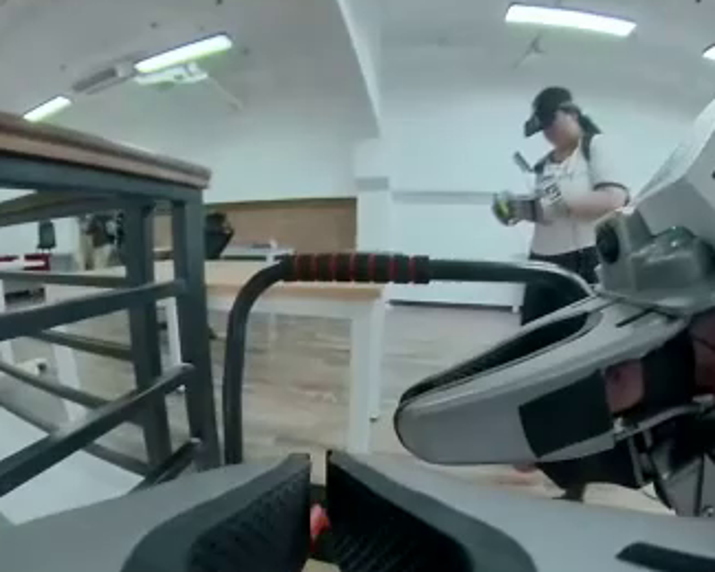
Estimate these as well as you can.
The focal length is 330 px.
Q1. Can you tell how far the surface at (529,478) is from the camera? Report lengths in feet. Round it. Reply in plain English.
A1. The picture puts the surface at (529,478) at a depth of 4 ft.

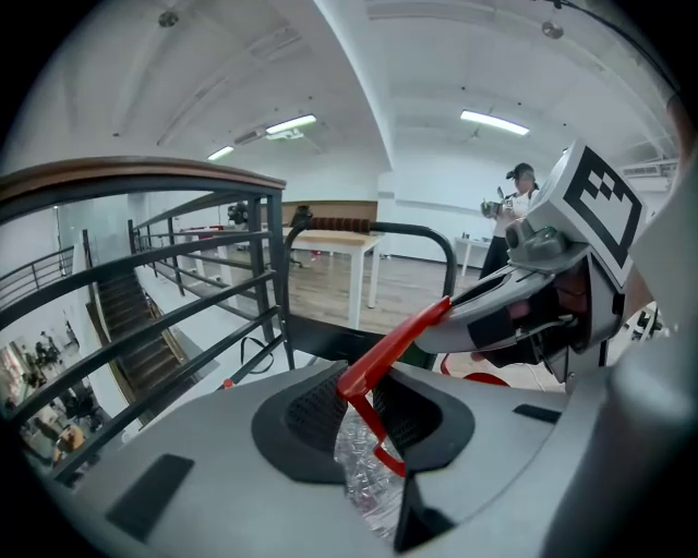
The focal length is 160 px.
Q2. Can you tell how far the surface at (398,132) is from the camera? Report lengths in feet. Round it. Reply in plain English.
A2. The picture puts the surface at (398,132) at a depth of 10 ft.

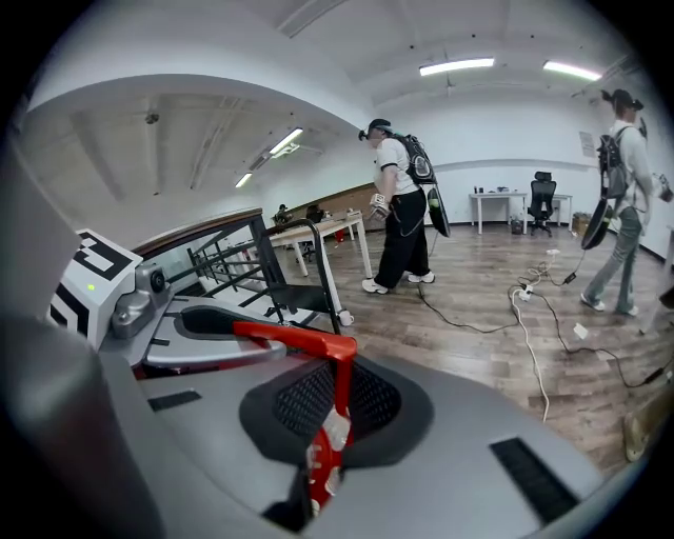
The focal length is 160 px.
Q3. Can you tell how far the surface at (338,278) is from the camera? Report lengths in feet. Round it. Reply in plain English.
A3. The picture puts the surface at (338,278) at a depth of 7 ft.

